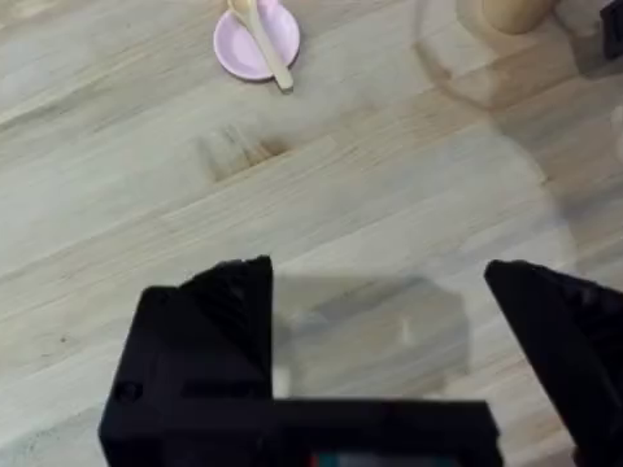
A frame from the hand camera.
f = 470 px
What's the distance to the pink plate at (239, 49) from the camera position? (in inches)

17 in

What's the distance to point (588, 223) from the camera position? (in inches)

17 in

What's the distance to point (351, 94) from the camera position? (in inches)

17 in

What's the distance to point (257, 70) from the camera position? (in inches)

17 in

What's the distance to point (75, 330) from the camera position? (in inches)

16 in

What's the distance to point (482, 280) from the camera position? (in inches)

17 in

